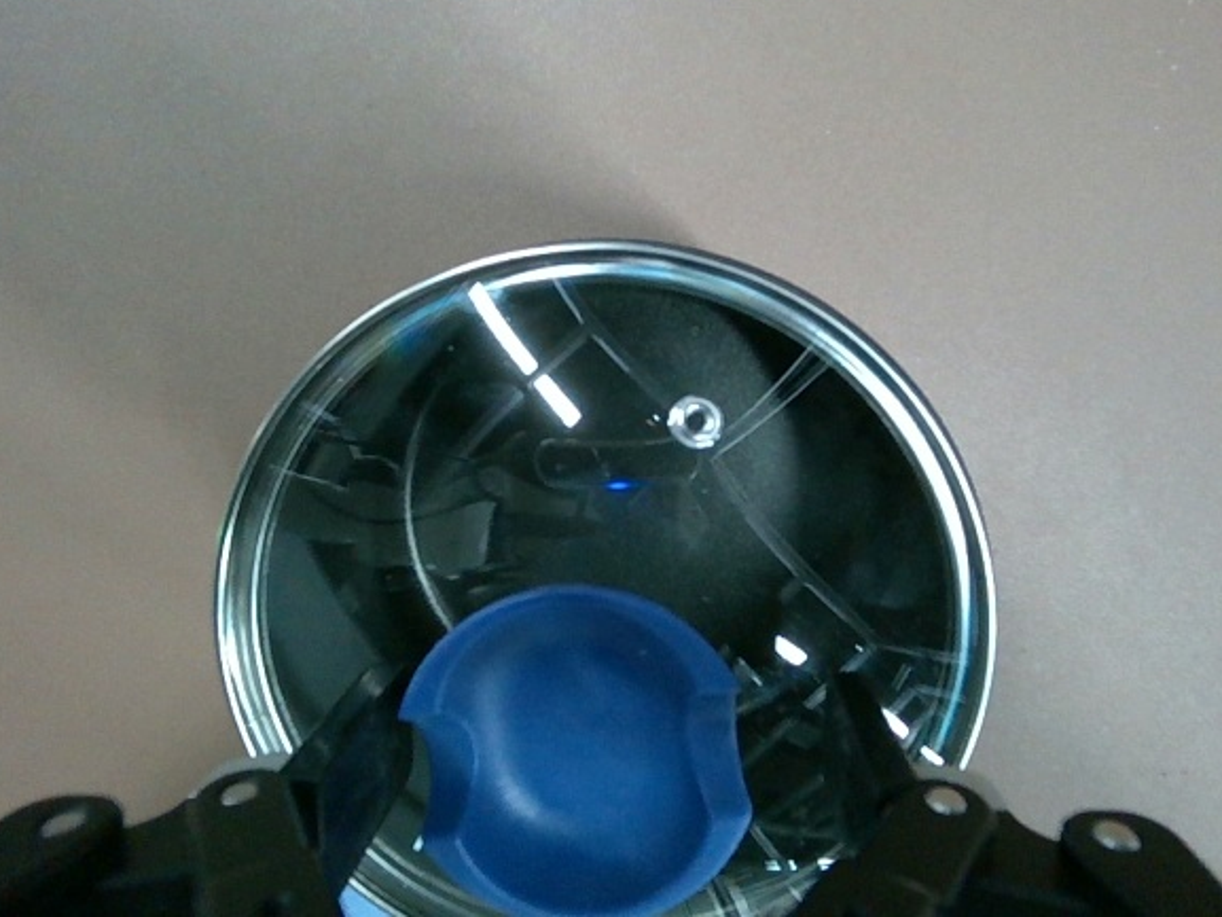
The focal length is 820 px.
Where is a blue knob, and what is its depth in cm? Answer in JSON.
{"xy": [581, 750], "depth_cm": 14.2}
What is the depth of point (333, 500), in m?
0.210
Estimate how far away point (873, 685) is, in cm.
22.9
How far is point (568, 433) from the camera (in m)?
0.236
